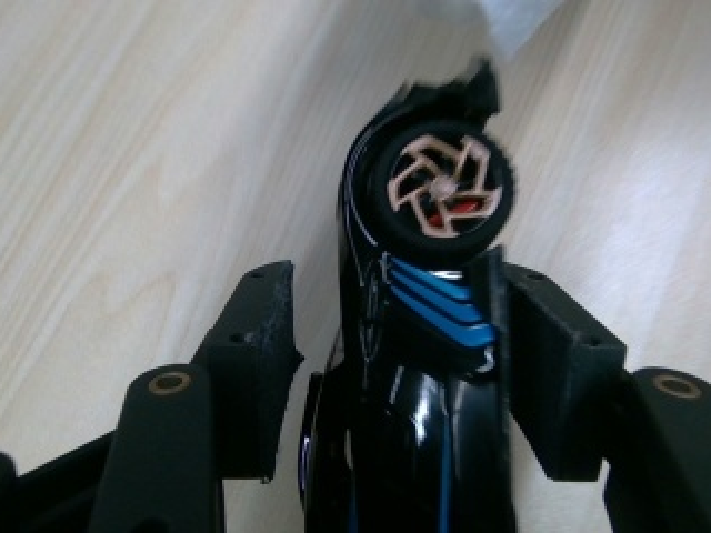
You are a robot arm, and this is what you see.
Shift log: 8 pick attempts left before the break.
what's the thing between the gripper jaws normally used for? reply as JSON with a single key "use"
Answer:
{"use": "playing with as a toy car"}
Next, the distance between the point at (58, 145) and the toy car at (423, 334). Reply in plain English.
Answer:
I'd say 5.9 inches.
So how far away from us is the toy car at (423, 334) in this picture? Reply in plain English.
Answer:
2.8 inches or so.
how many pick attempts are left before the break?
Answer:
There are 8 pick attempts left before the break.
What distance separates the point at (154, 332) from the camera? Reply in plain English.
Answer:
The depth is 5.6 inches.
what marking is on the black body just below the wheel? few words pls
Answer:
slanted blue stripes
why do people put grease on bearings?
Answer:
Grease cuts friction and wear between the moving parts and helps keep out dirt and moisture.
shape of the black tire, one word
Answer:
round
